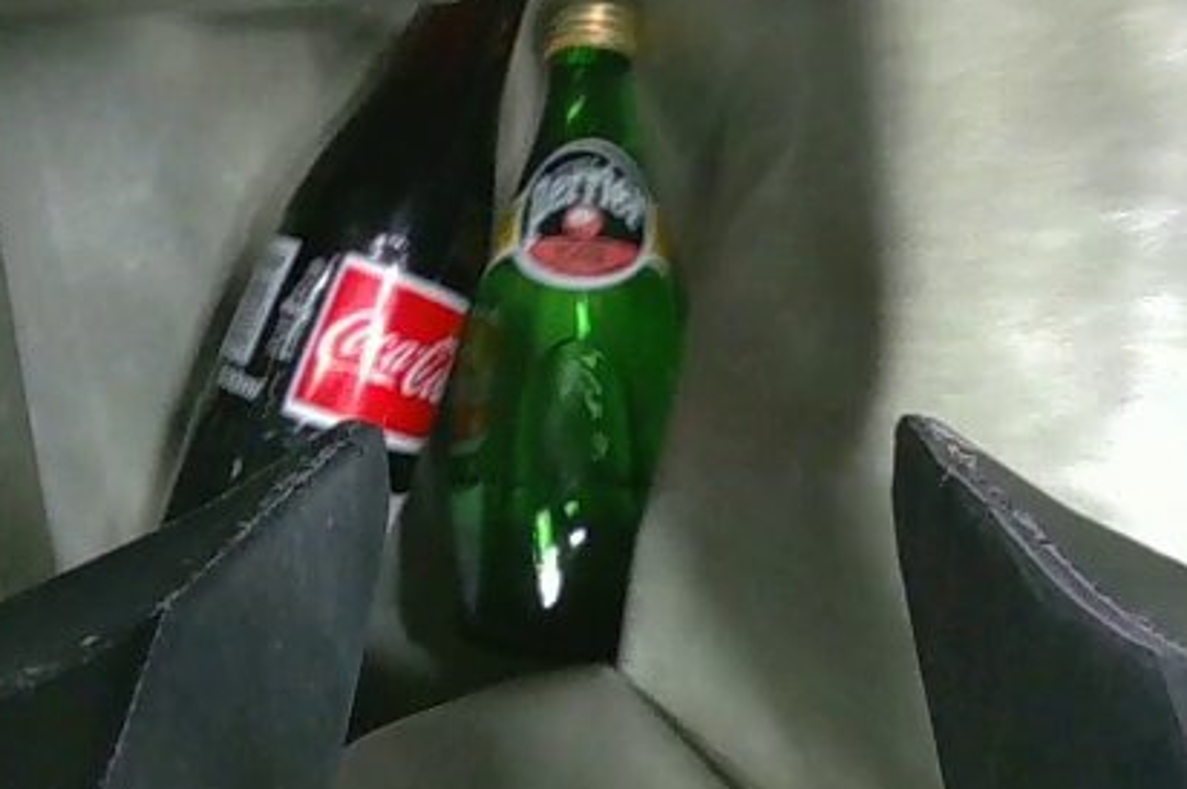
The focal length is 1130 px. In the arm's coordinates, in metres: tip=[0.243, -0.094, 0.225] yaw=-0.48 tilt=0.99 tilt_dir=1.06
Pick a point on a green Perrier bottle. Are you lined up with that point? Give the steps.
Green Perrier bottle: pixel (554, 387)
Where the gripper would land if it went straight down: (611, 444)
Error right in the image ≈ -0.016 m
Error up in the image ≈ 0.015 m
Image right, in the arm's axes = (cos(yaw), sin(yaw)) = (cos(-0.48), sin(-0.48)) = (0.887, -0.462)
Image up, in the arm's axes = (-sin(yaw), cos(yaw)) = (0.462, 0.887)
Move = error right * image right + error up * image up = -0.016 * (0.887, -0.462) + 0.015 * (0.462, 0.887) = (-0.007, 0.021) m
New position = tip + move = (0.243, -0.094) + (-0.007, 0.021) = (0.236, -0.073) m
Length of the move = sqrt((-0.007)^2 + 0.021^2) = 0.022 m
Lined up (within 0.02 m)? 0.022 >= 0.02, so no
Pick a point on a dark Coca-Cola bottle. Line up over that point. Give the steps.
Dark Coca-Cola bottle: pixel (373, 344)
Where the gripper would land if it went straight down: (611, 444)
Error right in the image ≈ -0.064 m
Error up in the image ≈ 0.026 m
Image right, in the arm's axes = (cos(yaw), sin(yaw)) = (cos(-0.48), sin(-0.48)) = (0.887, -0.462)
Image up, in the arm's axes = (-sin(yaw), cos(yaw)) = (0.462, 0.887)
Move = error right * image right + error up * image up = -0.064 * (0.887, -0.462) + 0.026 * (0.462, 0.887) = (-0.045, 0.053) m
New position = tip + move = (0.243, -0.094) + (-0.045, 0.053) = (0.198, -0.041) m
Length of the move = sqrt((-0.045)^2 + 0.053^2) = 0.070 m
Lined up to begin with (within 0.02 m)? 0.070 >= 0.02, so no
